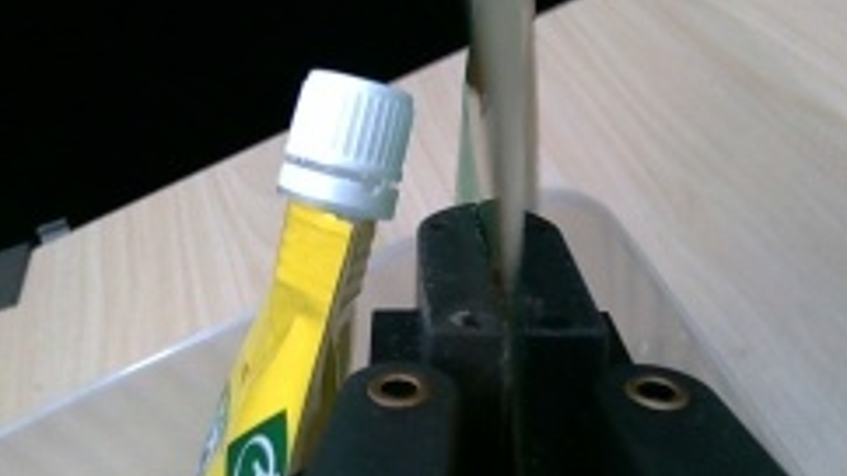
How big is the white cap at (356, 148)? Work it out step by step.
Physical size ~ 1.6 cm
Edges: (292, 132), (401, 159)
Size in the image = sqrt((401 - 292)**2 + (159 - 132)**2) = 112 px
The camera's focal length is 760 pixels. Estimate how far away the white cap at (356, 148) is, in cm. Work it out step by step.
Depth = focal length * physical size / size in the image = 760 * 1.6 / 112 = 10.9 cm
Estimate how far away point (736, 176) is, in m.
0.321
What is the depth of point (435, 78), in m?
0.423
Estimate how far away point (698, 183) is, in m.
0.324
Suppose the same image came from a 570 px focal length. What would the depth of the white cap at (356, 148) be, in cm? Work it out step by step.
Depth = focal length * physical size / size in the image = 570 * 1.6 / 112 = 8.1 cm
